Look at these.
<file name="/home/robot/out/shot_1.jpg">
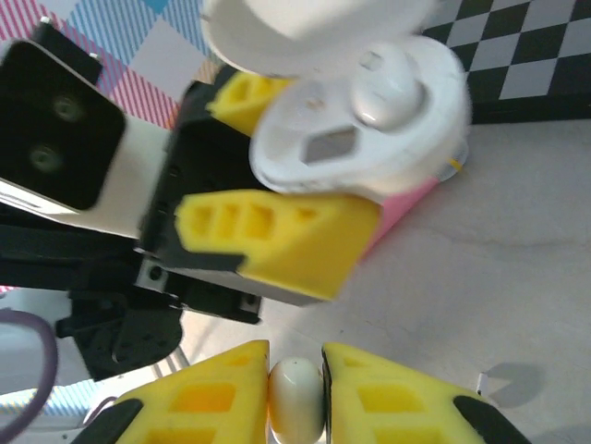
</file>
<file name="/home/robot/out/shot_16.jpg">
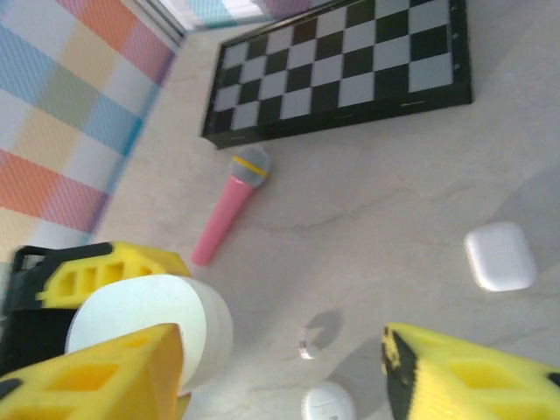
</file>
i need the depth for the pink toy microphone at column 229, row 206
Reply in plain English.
From the viewpoint of this photo, the pink toy microphone at column 229, row 206 is 459 millimetres away.
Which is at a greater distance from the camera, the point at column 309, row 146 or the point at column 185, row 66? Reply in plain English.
For the point at column 309, row 146 versus the point at column 185, row 66, the deeper object is the point at column 185, row 66.
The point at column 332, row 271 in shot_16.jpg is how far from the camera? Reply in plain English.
The range from the camera to the point at column 332, row 271 in shot_16.jpg is 387 millimetres.
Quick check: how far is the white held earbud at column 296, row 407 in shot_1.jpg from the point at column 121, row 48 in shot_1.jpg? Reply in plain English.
In the real scene, the white held earbud at column 296, row 407 in shot_1.jpg and the point at column 121, row 48 in shot_1.jpg are separated by 579 millimetres, point to point.
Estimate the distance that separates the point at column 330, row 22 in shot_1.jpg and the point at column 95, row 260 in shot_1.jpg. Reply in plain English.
The distance of the point at column 330, row 22 in shot_1.jpg from the point at column 95, row 260 in shot_1.jpg is about 179 millimetres.
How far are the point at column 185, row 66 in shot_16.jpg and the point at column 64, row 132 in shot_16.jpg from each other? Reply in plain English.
The Euclidean distance from the point at column 185, row 66 in shot_16.jpg to the point at column 64, row 132 in shot_16.jpg measures 258 millimetres.
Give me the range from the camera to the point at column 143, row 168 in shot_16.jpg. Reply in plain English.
Looking through the camera, the point at column 143, row 168 in shot_16.jpg is about 632 millimetres away.
